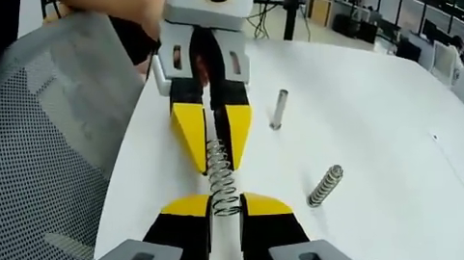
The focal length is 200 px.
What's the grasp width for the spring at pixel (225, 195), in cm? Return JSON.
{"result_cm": 1.5}

